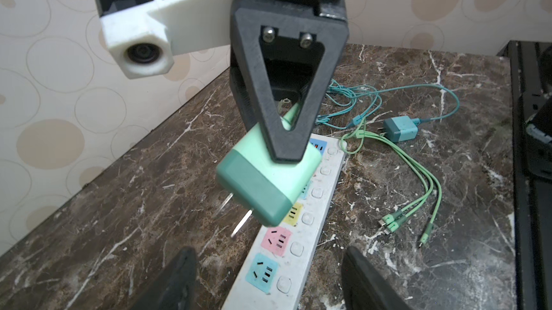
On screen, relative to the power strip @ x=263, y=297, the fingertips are higher.
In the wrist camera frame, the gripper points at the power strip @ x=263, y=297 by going down.
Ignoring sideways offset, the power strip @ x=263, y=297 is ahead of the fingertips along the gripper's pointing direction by 0.09 m.
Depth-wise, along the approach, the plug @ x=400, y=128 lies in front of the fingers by 0.29 m.
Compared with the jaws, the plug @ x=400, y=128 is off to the right.
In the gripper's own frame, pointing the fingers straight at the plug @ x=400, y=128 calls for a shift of 0.24 m to the right and 0.08 m down.
